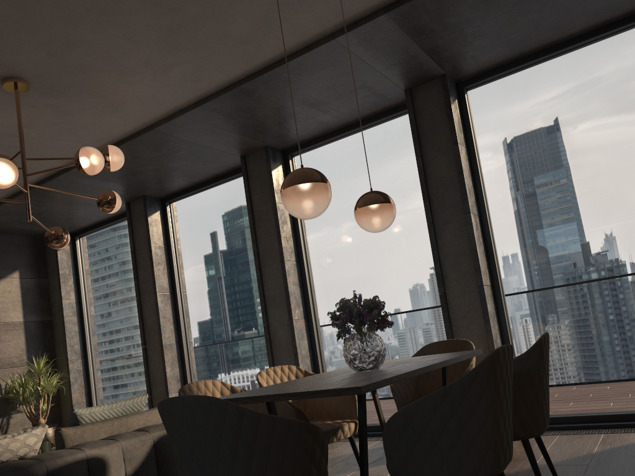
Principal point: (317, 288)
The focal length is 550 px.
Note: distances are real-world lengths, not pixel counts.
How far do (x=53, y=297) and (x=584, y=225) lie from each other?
6.79 metres

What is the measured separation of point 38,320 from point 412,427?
7.03 m

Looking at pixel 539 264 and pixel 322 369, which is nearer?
pixel 539 264

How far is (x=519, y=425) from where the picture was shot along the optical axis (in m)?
2.42

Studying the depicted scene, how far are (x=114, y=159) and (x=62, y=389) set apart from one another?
4794 millimetres

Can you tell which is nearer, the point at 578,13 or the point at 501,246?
the point at 578,13

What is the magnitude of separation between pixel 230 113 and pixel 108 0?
165cm

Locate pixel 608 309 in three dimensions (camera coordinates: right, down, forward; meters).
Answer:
(2.22, 0.16, 4.18)

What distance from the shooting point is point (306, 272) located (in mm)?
5673

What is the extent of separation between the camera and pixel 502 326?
15.0 feet

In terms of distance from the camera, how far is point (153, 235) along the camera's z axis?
6621 mm

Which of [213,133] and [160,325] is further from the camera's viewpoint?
[160,325]

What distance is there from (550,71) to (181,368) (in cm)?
497

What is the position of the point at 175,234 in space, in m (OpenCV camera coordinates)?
(-1.75, -0.66, 6.76)

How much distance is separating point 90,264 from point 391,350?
472 centimetres

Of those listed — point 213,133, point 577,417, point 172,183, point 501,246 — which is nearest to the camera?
point 577,417

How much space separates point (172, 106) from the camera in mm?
4559

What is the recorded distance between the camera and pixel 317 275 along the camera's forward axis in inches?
221

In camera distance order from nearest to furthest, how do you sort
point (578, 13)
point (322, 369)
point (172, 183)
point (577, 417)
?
point (578, 13) < point (577, 417) < point (322, 369) < point (172, 183)

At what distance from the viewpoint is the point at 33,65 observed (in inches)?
145

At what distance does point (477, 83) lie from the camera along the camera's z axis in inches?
185

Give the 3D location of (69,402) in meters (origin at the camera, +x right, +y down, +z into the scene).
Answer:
(-3.39, 1.57, 7.50)

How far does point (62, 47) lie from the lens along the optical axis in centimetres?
352
